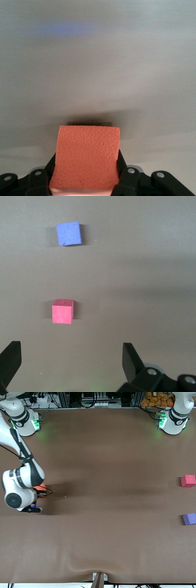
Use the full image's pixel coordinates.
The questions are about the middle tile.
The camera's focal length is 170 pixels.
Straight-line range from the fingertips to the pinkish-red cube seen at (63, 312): 37.0 cm.
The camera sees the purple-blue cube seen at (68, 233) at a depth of 47.3 cm.
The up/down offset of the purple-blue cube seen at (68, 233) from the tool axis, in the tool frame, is 18.0 cm up.
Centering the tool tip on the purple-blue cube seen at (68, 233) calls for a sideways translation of 2.9 cm to the left.
